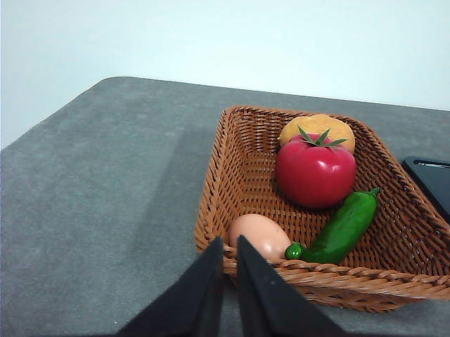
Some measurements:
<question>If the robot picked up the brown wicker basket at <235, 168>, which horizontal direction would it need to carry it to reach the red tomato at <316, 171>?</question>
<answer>right</answer>
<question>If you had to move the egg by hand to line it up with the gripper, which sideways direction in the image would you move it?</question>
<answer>left</answer>
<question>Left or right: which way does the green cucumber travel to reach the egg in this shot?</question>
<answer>left</answer>
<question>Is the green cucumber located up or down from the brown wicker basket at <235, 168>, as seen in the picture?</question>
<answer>down</answer>
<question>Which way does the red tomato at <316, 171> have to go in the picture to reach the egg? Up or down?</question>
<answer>down</answer>
